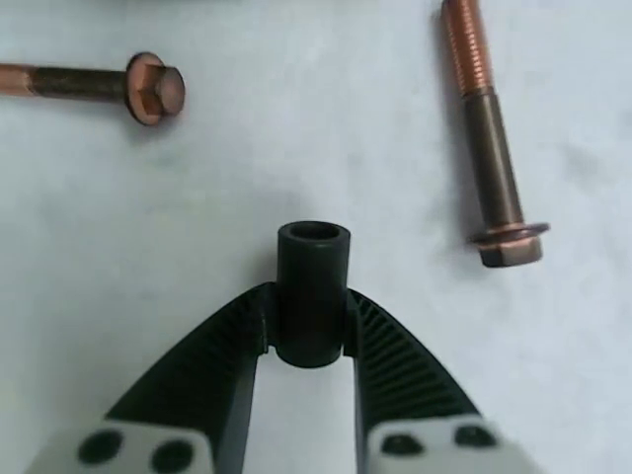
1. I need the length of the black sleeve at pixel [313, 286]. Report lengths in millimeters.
41 mm.
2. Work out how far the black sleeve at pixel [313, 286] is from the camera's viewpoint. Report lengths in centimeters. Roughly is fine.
Looks like 12 cm.
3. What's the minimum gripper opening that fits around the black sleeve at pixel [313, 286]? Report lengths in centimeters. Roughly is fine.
Looks like 2 cm.
